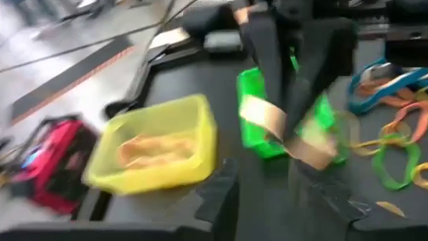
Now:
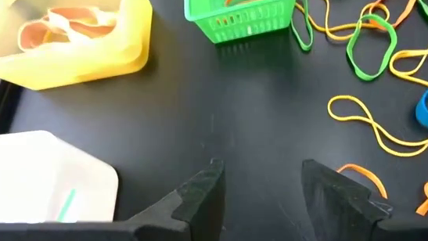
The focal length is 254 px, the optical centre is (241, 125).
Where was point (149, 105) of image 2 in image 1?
hidden
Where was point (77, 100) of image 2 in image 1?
[156, 204]
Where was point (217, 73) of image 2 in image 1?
[267, 183]
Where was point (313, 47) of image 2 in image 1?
[346, 161]
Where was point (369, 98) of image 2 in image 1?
[400, 206]
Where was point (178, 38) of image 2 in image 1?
[235, 153]
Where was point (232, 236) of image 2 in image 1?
out of view
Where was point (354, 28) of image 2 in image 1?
[377, 144]
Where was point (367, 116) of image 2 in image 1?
hidden
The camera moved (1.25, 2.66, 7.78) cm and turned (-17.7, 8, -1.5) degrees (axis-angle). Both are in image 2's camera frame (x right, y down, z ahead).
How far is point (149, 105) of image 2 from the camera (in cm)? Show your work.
Match in image 1: hidden, so can't triangulate
Estimated depth ≈ 28.3 cm
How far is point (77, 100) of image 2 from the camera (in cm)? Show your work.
Match in image 1: (156, 204)
Lens distortion: small
With the camera's turn undone = (156, 204) rotated by (17.7, -8, 1.5) degrees = (118, 122)
Parallax in x = 118 - 77 = 41 px
Pixels from centre = 118 - 241 = -123 px
Depth = (focal length * move right - pixels from centre * move ahead) / parallax = (254 * 1.25 - (-123) * 7.78) / 41 = (317.5 - (-956.94)) / 41 = 1274.44 / 41 = 31.1 cm
